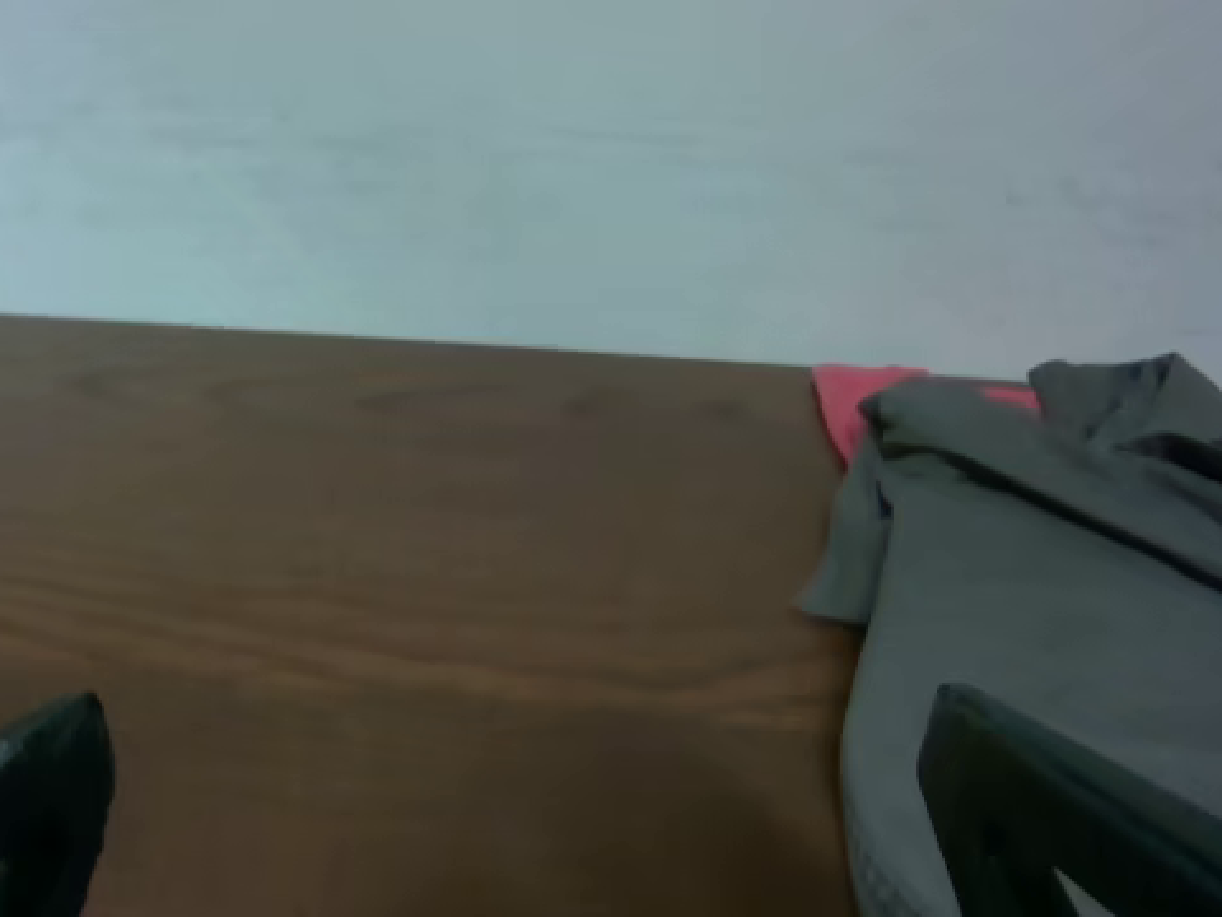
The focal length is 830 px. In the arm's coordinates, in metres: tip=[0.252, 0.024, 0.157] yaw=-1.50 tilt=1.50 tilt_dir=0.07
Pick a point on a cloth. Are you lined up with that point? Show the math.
Cloth: pixel (1080, 564)
Spot straight below the gripper: below the picture
Gap right in the picture ~ 0.232 m
Gap up in the picture ~ 0.204 m
Picture right, in the arm's axes = (cos(yaw), sin(yaw)) = (cos(-1.50), sin(-1.50)) = (0.071, -0.997)
Picture up, in the arm's axes = (-sin(yaw), cos(yaw)) = (0.997, 0.071)
Move = gap right * picture right + gap up * picture up = 0.232 * (0.071, -0.997) + 0.204 * (0.997, 0.071) = (0.220, -0.217) m
Goal = tip + move = (0.252, 0.024) + (0.220, -0.217) = (0.472, -0.193) m
Length of the move = sqrt(0.220**2 + (-0.217)**2) = 0.309 m
Lined up (within 0.02 m)? 0.309 >= 0.02, so no
